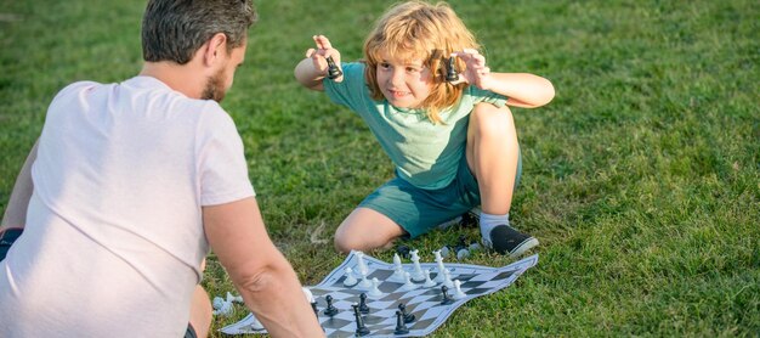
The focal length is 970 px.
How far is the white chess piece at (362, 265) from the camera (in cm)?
469.9
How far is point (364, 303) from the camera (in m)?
4.316
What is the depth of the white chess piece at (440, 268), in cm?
450.0
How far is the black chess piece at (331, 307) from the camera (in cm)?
429.7
